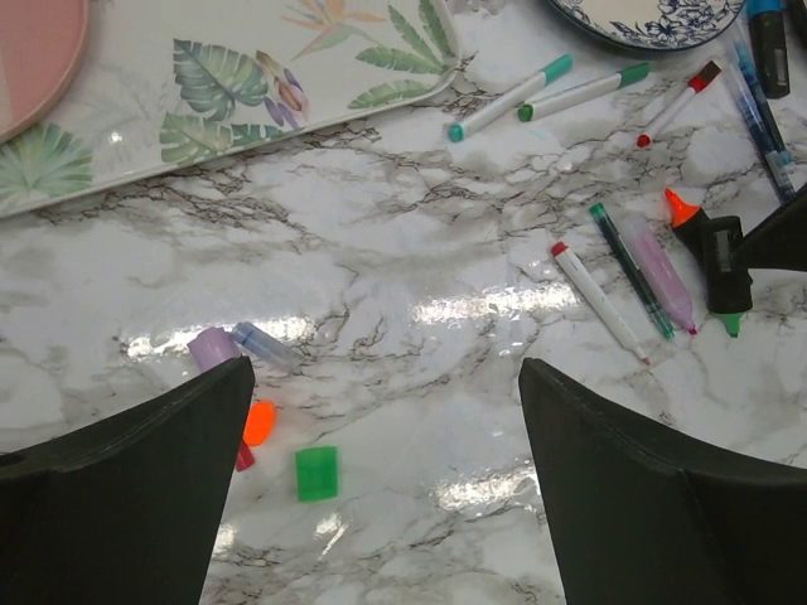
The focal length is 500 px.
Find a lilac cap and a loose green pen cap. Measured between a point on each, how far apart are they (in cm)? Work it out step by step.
Lilac cap: at (213, 348), depth ≈ 30.1 cm
Loose green pen cap: at (315, 474), depth ≈ 30.4 cm
Gap in the image plane ≈ 10.0 cm
Depth gap = 30.4 - 30.1 = 0.3 cm
Straight-line distance = sqrt(gap in the image plane^2 + depth gap^2) = sqrt(10.0^2 + 0.3^2) = 10.0 cm
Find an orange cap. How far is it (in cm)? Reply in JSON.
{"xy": [259, 422], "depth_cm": 30.0}
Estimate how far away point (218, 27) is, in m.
0.34
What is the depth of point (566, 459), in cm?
10.9
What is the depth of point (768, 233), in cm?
32.5
